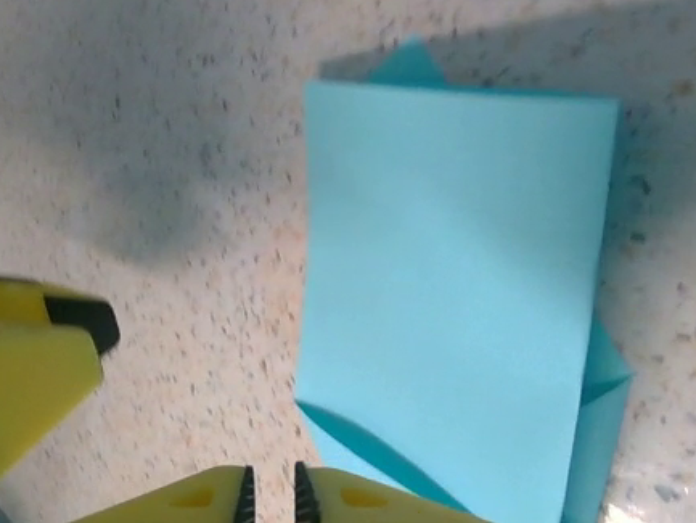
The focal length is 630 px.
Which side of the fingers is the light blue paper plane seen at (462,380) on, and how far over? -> 48 millimeters right
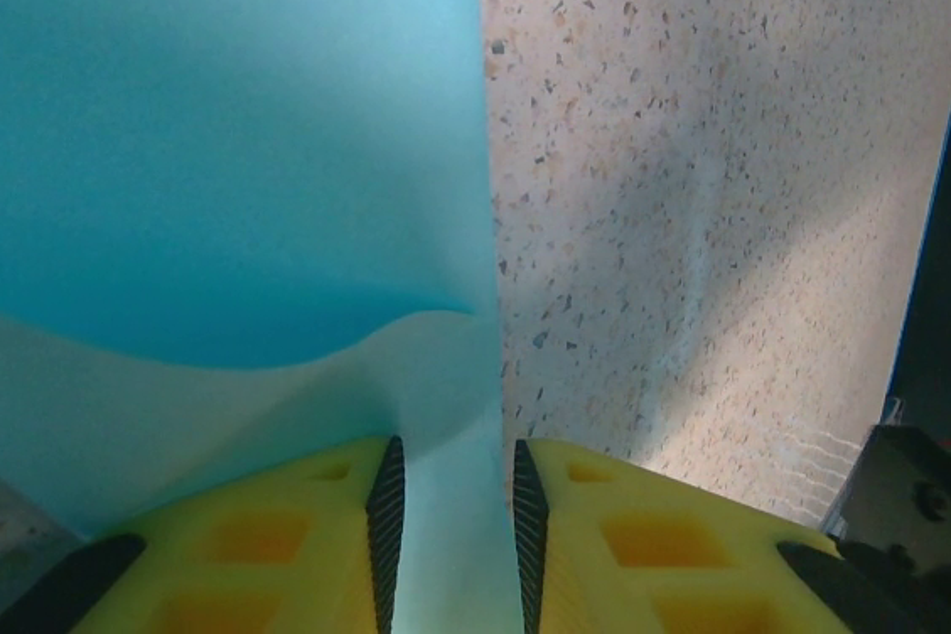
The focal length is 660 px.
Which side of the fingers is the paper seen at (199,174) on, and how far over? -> 26 millimeters left
